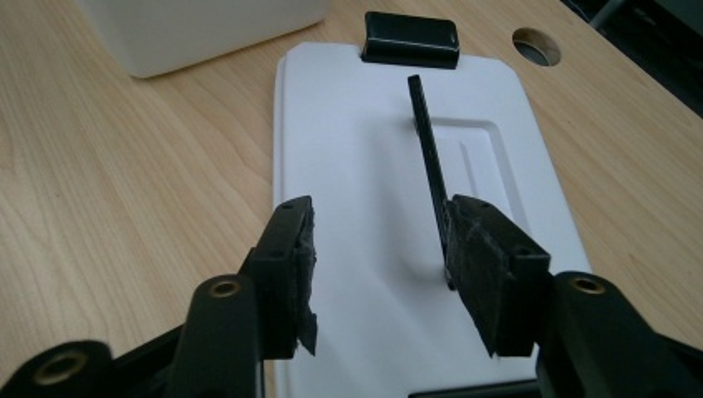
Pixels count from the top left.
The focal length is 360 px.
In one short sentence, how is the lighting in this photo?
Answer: The lighting is soft and somewhat dim, with only faint shadows.
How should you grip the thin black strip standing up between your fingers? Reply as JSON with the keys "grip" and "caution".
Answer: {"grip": "Center your open fingers around the strip, then close them on its two flat sides", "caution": "Close gently and evenly so the strip isn't bent or pushed over"}
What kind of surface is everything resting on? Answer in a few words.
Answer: A light wood-grain tabletop
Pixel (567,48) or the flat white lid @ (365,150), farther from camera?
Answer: Pixel (567,48)
